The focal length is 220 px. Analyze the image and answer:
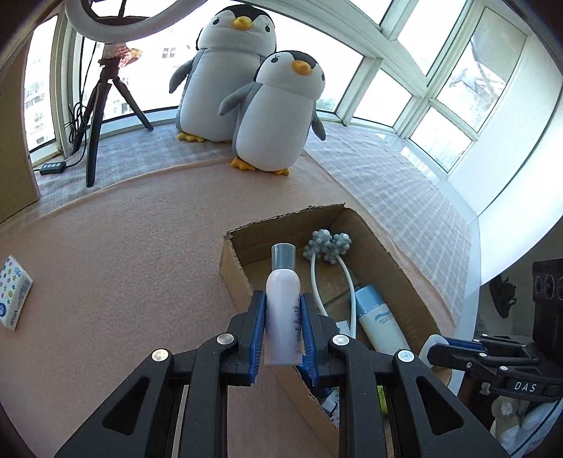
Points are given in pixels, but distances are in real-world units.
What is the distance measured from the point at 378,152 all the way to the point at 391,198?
0.319m

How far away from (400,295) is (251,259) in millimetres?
185

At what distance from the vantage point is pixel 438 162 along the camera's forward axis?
1122mm

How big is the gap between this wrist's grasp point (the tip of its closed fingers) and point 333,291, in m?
0.137

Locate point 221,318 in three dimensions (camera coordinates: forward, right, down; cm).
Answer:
(19.7, -6.0, 7.7)

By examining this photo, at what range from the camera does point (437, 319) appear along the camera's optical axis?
29.0 centimetres

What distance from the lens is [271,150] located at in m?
0.318

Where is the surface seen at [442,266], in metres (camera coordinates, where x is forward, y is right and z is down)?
(0.402, 0.373, 0.060)

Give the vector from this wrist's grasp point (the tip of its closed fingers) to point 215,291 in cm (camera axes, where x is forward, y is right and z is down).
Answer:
(8.1, -6.9, 1.8)

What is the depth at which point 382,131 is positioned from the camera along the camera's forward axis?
1020 millimetres

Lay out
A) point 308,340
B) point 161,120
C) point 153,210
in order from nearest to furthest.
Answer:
1. point 308,340
2. point 153,210
3. point 161,120

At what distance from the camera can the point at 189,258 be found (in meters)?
0.223

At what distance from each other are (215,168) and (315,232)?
0.671ft

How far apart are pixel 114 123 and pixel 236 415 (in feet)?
1.752

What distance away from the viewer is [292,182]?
373 mm

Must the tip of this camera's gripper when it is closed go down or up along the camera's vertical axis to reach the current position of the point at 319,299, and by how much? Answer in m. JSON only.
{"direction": "down", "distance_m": 0.026}

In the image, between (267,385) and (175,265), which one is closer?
(267,385)

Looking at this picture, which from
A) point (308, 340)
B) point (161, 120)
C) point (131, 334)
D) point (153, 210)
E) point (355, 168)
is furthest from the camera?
point (355, 168)

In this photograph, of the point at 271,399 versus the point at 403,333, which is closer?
the point at 271,399

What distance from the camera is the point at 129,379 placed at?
0.161 feet

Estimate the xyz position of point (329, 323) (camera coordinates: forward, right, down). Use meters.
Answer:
(0.092, 0.021, 0.038)

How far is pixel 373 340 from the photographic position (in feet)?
0.674

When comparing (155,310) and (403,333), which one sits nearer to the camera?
(155,310)

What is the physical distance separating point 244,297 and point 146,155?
313mm

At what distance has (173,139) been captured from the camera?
350 mm

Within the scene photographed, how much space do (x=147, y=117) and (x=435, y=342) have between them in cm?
58.8

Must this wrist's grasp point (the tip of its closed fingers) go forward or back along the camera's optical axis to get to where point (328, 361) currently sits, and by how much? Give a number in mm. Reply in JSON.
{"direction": "back", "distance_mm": 61}
